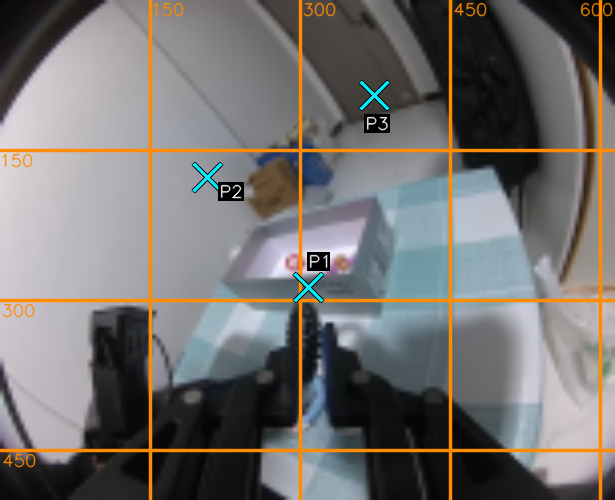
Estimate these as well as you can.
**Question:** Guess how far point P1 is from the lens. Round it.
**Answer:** about 20 cm

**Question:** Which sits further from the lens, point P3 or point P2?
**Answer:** point P3

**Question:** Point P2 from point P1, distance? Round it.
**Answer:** about 115 cm

